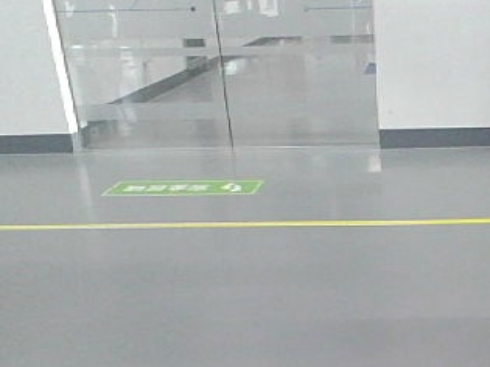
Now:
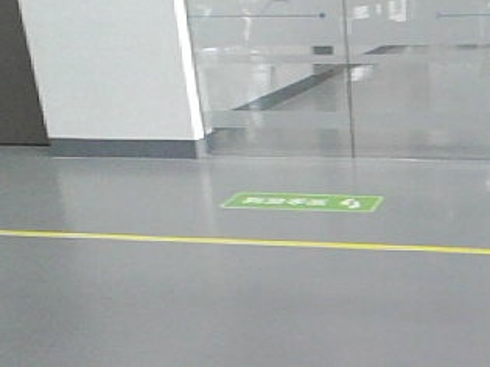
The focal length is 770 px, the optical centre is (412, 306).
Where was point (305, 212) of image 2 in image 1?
[187, 197]
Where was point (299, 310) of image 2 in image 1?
[187, 280]
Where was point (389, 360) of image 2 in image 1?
[273, 315]
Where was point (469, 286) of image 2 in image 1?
[344, 252]
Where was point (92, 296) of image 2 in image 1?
out of view
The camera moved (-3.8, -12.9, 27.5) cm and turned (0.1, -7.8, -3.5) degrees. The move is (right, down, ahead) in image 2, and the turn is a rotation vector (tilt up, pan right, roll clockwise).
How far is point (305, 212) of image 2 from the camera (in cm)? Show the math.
Same point in image 1: (187, 197)
Lens distortion: small
Without the rotation = (187, 197) rotated by (-0.1, 7.8, 3.5) degrees = (304, 192)
Disparity in y = 192 - 212 = -20 px
Pixels from centre = 192 - 306 = -114 px
Depth = (focal length * move down - pixels from centre * move ahead) / disparity = (770 * (-12.9) - (-114) * 27.5) / (-20) = (-9933 - (-3135)) / (-20) = -6798 / (-20) = 339.9 cm
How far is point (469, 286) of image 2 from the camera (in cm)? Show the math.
Same point in image 1: (344, 252)
Lens distortion: small
Without the rotation = (344, 252) rotated by (-0.1, 7.8, 3.5) degrees = (452, 253)
Disparity in y = 253 - 286 = -33 px
Pixels from centre = 253 - 306 = -53 px
Depth = (focal length * move down - pixels from centre * move ahead) / disparity = (770 * (-12.9) - (-53) * 27.5) / (-33) = (-9933 - (-1457.5)) / (-33) = -8475.5 / (-33) = 256.8 cm
